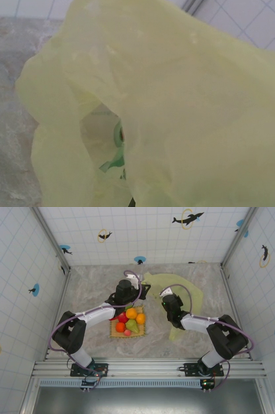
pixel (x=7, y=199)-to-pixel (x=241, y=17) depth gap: 367 mm
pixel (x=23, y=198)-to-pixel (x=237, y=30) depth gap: 372 mm
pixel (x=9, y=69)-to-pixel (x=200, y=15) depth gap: 347 mm
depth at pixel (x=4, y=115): 321 mm
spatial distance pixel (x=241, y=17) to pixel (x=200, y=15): 121 mm
